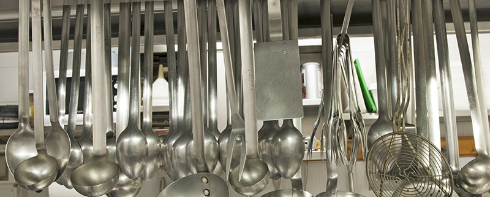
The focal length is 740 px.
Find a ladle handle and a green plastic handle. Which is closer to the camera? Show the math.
Ladle handle: at (108, 70), depth ≈ 147.2 cm
Green plastic handle: at (365, 89), depth ≈ 277.4 cm
Depths: 147.2 < 277.4
Closer to the camera: ladle handle
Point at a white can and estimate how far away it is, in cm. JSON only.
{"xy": [312, 80], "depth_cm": 286.7}
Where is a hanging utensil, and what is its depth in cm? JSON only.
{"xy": [74, 104], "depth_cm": 149.0}
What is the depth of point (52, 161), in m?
1.34
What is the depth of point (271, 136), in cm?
138.9
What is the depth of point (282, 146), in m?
1.36
